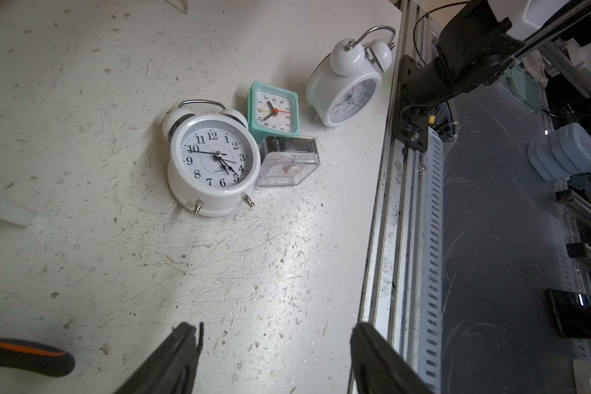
Q: Estimate how far the round white clock at (214, 165) sits to the left or right of the gripper tips. Use centimeters. No need to be exact.
A: left by 6
Q: Say how far the tool tip is from the teal square clock at (273, 104). Use centimeters. No need to be exact.
A: 24
Q: How far is the round white clock at (214, 165) beyond where the jaws currently end, along the gripper axis? Use centimeters. No need to be exact.
A: 14
Q: The round white clock at (214, 165): does the gripper go up or down in its camera picture to point straight at it?
A: up
